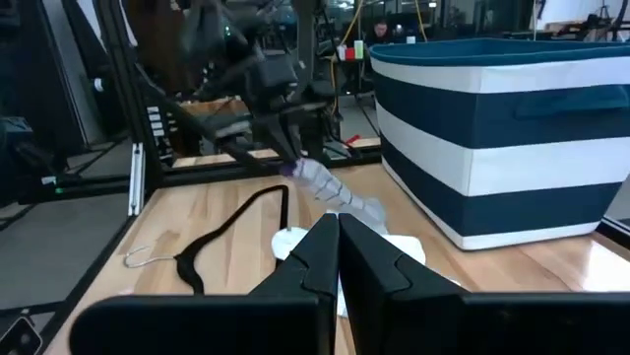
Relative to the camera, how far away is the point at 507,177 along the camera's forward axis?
1.273ft

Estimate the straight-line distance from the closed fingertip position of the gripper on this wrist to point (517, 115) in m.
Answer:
0.332

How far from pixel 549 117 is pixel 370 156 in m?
0.418

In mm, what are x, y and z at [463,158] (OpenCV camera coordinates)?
(180, -22, 380)

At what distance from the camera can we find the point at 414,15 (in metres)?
4.268

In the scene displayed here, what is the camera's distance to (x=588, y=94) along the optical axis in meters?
0.332

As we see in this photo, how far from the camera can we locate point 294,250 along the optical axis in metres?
0.078

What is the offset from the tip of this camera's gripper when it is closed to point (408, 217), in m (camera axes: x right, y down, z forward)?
(0.149, 0.049, 0.425)

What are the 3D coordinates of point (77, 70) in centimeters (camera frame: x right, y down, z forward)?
(-246.6, -111.5, 332.9)

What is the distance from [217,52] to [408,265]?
0.376 metres

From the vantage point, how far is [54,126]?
10.191ft

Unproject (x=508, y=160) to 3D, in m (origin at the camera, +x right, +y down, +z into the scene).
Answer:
(0.232, -0.020, 0.376)

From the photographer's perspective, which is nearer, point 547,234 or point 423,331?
point 423,331

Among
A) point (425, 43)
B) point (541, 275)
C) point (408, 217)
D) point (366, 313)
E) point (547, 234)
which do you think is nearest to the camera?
point (366, 313)

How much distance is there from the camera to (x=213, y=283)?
0.419 meters

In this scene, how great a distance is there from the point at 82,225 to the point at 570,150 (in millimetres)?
770

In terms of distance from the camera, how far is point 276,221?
1.807 feet

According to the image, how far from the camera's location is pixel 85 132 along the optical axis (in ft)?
11.292

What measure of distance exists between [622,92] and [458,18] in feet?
15.535

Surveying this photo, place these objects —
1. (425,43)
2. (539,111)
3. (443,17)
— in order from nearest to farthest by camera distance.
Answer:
(539,111) → (425,43) → (443,17)

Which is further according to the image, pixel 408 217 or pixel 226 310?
pixel 408 217

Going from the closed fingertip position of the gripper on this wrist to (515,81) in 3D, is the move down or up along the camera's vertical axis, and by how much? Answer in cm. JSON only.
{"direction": "up", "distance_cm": 11.7}

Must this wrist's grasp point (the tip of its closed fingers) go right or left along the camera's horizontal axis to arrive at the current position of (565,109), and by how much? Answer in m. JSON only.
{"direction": "right", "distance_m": 0.251}

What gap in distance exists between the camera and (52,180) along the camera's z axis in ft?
2.239

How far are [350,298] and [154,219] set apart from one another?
0.580 meters

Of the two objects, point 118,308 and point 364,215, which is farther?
point 364,215

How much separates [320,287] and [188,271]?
0.431 metres
